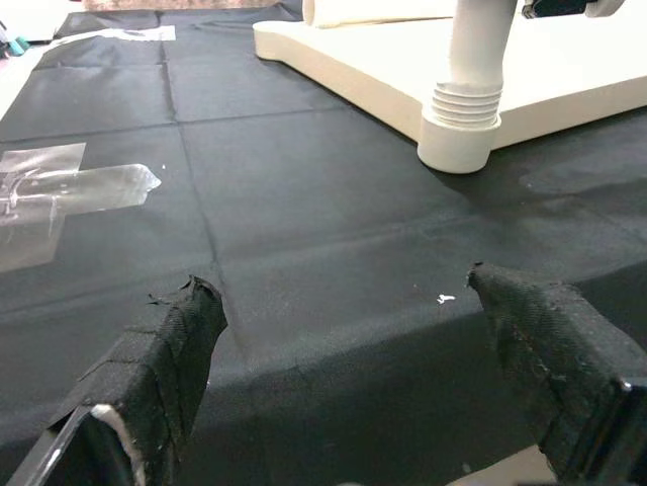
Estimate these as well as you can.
distance from camera to the spot at (408,456)?
=> 7.9 in or so.
How much is the distance from the spot at (408,456) to the spot at (413,195)?
=> About 6.7 in apart.
Is the spot at (216,316) less than 2.1 in out from the lens? Reply YES or NO.
=> NO
What is the depth separation between the spot at (94,263) and the spot at (487,228), the farther of the two?
=> It's 1.5 in deeper.
